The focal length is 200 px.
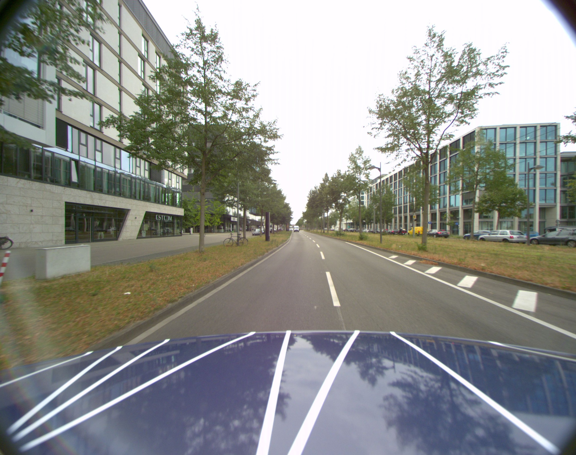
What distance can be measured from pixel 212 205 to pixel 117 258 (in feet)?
145

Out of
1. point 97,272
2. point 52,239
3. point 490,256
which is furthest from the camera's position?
point 52,239

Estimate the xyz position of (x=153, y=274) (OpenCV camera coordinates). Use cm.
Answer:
(-436, 142, 649)

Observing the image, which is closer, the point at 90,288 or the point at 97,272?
the point at 90,288

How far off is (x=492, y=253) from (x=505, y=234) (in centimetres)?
1289

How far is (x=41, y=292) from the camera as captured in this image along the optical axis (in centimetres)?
498

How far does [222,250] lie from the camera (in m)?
13.1

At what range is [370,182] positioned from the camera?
19.2 metres

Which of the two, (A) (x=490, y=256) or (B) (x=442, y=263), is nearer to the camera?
(B) (x=442, y=263)

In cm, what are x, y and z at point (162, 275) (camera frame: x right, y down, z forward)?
(-406, 146, 646)

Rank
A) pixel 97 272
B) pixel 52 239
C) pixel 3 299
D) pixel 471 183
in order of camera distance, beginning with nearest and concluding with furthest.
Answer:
pixel 3 299, pixel 97 272, pixel 52 239, pixel 471 183

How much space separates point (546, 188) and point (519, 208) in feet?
102

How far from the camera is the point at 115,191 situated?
67.7 feet

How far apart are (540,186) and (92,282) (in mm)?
72908

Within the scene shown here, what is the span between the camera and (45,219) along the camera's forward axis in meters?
14.7

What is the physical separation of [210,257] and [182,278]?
169 inches

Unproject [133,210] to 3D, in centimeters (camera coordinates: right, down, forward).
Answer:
(-1748, -218, 2269)

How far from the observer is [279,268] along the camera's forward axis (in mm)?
8314

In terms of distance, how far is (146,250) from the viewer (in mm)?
14493

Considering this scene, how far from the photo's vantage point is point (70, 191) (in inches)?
643

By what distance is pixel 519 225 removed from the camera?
153 ft

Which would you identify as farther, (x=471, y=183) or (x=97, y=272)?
(x=471, y=183)

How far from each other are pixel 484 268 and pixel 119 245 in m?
23.1
